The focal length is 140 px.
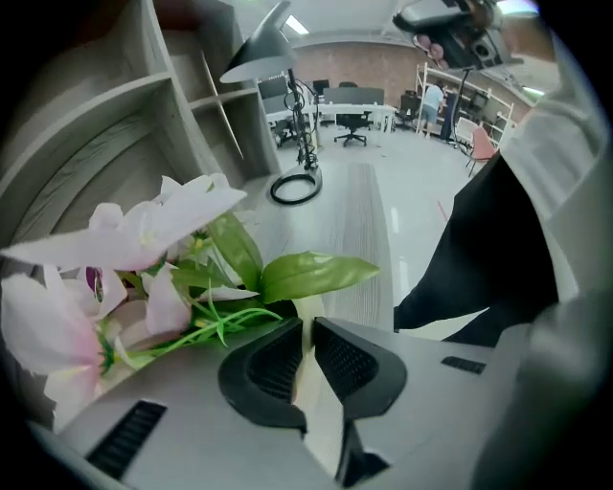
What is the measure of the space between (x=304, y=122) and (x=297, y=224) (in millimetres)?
298

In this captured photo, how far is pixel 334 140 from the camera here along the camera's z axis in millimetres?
2383

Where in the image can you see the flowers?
(125, 250)

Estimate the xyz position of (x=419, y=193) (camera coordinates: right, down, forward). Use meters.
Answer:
(1.257, -0.578, 1.328)

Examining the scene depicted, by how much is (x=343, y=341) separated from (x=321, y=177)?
1.414 ft

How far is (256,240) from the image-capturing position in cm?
31.1

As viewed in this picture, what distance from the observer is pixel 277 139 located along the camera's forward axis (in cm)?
254.2

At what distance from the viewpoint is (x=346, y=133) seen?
2.481m

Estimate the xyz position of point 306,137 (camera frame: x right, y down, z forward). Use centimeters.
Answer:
(0.1, -31.9, 36.8)

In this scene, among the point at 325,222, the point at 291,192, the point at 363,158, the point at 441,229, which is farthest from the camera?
the point at 363,158

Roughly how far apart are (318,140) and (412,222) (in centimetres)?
225.6

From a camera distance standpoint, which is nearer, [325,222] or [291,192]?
[325,222]

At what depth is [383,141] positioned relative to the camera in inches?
83.60

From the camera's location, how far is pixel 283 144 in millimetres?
2612

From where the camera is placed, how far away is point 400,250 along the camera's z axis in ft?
3.341

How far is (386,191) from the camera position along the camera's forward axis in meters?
1.394

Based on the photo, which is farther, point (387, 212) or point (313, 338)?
point (387, 212)

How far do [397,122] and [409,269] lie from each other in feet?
13.019
